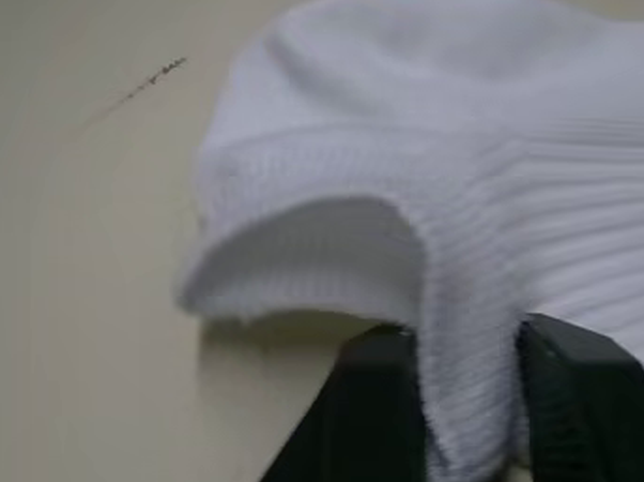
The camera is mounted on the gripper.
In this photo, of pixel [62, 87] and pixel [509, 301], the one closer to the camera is pixel [509, 301].
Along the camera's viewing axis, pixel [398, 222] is 3.5in out.
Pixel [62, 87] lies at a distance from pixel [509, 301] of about 3.4in.
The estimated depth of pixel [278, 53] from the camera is 5.0in.
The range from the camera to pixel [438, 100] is 4.7in.
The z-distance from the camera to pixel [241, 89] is 4.8in.
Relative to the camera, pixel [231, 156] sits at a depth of 4.2in.
